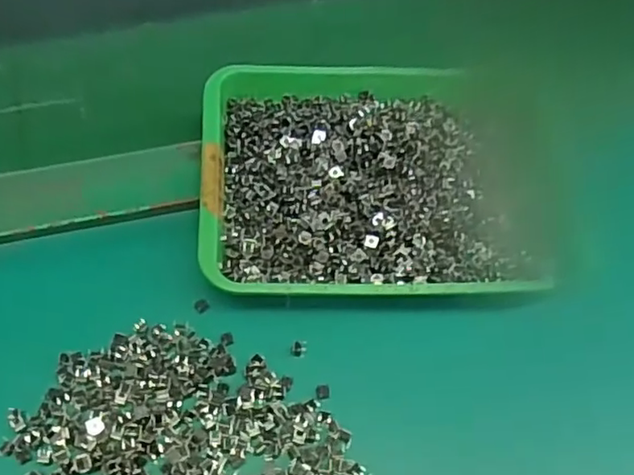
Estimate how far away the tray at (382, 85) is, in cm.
37.2
